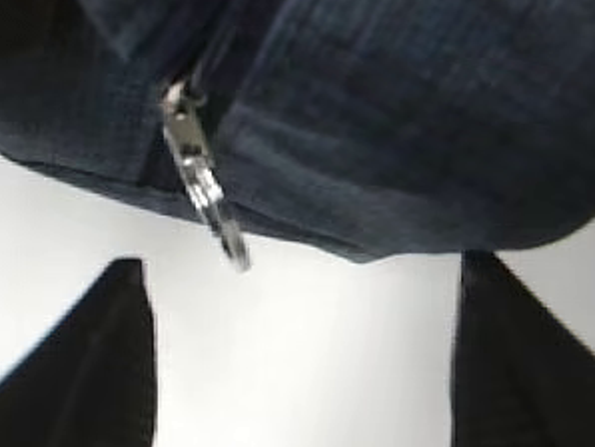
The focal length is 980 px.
**Estimate depth: the surface at (396, 70).**
The camera is 117 millimeters from the surface at (396, 70).

**how far apart the surface at (396, 70) and the surface at (458, 0)**
I'd say 11 millimeters.

**The surface at (458, 0) farther than the surface at (76, 430) by?**
Around 27 millimeters, I think.

